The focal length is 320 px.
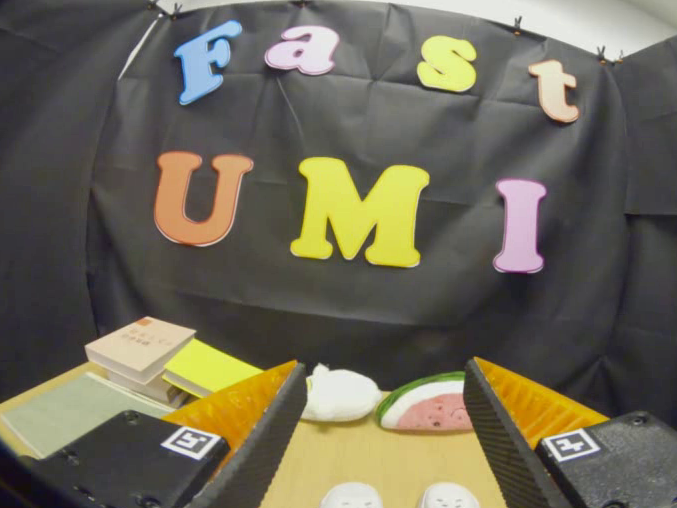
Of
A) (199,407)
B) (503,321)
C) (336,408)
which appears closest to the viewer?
(199,407)

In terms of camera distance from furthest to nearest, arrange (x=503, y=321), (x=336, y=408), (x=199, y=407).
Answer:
(x=503, y=321) → (x=336, y=408) → (x=199, y=407)

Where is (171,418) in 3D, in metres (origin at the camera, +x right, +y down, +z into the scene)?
(-0.064, 0.069, 0.090)

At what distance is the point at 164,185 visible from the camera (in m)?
0.94

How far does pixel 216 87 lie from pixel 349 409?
1145mm

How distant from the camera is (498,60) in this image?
81.0cm

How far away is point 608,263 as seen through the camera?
0.77 m

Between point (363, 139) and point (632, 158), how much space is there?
3.095ft

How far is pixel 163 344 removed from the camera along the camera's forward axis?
636 millimetres

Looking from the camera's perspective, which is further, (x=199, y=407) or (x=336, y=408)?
(x=336, y=408)

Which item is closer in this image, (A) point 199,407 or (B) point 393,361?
(A) point 199,407

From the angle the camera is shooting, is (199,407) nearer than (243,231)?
Yes

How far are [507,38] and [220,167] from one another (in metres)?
1.14

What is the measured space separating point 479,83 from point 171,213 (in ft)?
3.62

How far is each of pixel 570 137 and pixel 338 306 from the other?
0.96 m

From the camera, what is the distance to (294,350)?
0.89m

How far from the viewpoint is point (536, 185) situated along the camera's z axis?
811 millimetres

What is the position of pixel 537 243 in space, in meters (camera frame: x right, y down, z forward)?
(0.583, -0.028, 0.823)

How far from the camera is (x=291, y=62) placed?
2.906 ft

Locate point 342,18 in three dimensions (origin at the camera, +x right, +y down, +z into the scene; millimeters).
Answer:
(-35, -963, 859)

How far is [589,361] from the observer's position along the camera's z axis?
0.79 m

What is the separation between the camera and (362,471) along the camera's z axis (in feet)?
1.42

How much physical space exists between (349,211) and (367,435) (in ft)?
2.12
